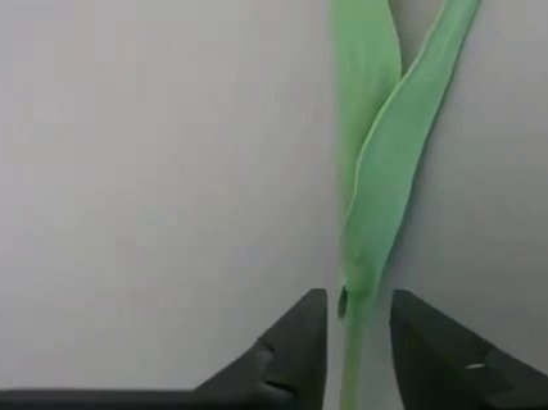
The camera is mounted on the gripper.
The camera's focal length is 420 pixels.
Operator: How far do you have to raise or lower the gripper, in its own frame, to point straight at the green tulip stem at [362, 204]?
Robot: up 23 millimetres
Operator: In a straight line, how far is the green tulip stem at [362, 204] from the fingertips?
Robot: about 27 millimetres
